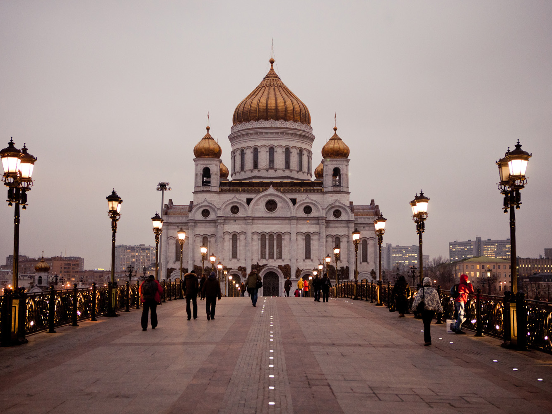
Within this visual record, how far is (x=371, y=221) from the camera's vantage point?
63098mm

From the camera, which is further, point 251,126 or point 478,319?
point 251,126

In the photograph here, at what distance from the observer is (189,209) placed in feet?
209

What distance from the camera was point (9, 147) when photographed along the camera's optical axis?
12.4m

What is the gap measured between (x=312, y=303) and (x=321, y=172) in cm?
4322

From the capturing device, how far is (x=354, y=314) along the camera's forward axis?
19.9 meters

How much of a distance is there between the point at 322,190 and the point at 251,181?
7532 mm

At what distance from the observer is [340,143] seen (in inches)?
2476

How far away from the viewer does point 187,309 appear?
16.8 metres

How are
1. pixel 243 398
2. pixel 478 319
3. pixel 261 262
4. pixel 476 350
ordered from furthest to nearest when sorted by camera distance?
pixel 261 262 > pixel 478 319 > pixel 476 350 > pixel 243 398

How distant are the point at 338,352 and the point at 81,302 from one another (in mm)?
8639

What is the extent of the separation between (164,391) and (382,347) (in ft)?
17.5

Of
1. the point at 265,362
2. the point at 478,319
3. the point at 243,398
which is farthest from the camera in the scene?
the point at 478,319

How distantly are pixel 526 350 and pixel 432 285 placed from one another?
3.15 meters

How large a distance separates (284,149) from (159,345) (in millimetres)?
53901

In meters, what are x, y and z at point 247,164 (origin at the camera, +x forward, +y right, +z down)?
(64.79, -3.08, -4.59)

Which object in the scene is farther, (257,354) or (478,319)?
(478,319)

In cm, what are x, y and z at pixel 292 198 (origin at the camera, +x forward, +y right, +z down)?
(6186, 177, -84)

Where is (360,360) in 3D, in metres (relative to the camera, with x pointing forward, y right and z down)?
(10.03, 1.42, 2.59)

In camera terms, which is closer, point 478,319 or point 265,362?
point 265,362

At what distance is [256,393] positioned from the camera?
24.5ft

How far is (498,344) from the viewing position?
1217 cm

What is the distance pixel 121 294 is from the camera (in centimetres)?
2076
